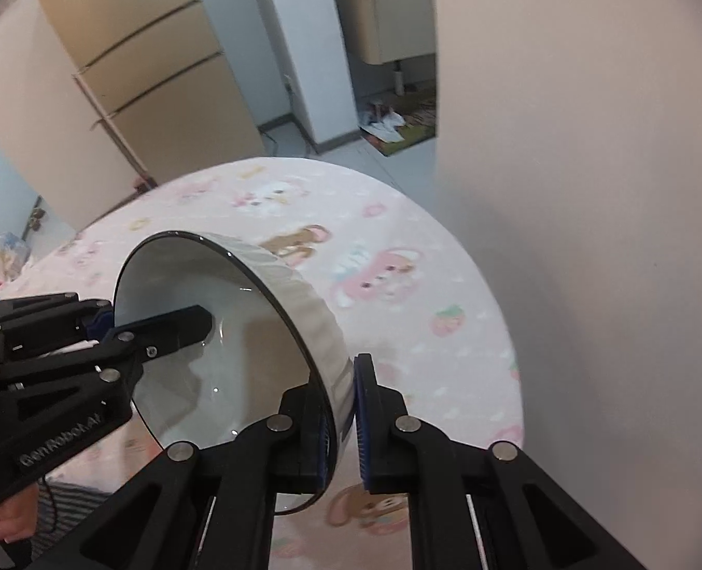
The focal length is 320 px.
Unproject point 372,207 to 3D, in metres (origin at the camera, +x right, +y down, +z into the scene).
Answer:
(0.025, -0.087, 0.350)

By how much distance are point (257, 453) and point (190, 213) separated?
1.360ft

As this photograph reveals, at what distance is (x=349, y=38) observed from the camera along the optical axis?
1163 millimetres

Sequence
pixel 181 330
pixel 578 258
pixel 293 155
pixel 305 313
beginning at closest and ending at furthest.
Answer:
pixel 305 313 < pixel 181 330 < pixel 578 258 < pixel 293 155

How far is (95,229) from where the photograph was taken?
1.431 feet

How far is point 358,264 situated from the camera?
1.032 ft

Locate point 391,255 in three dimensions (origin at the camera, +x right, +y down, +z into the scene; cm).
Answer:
(4.0, -2.9, 31.4)

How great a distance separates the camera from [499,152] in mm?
340

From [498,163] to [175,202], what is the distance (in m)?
0.459

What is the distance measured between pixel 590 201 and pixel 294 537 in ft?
1.305

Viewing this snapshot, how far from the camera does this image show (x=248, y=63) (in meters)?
1.347

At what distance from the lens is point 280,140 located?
166.2cm

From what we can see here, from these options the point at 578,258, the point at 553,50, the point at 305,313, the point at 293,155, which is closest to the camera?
the point at 305,313

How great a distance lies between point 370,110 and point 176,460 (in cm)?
194.7

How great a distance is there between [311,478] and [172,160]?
1.442 m

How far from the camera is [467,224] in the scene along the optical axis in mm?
501

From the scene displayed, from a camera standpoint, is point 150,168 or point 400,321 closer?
point 400,321

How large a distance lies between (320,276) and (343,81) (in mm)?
1315

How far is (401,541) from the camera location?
7.25 inches

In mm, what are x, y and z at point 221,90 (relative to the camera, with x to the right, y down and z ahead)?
(-495, -757, 998)

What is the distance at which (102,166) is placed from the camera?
1292 millimetres

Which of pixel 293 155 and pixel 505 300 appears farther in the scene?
pixel 293 155

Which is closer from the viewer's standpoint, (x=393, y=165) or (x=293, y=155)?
(x=393, y=165)
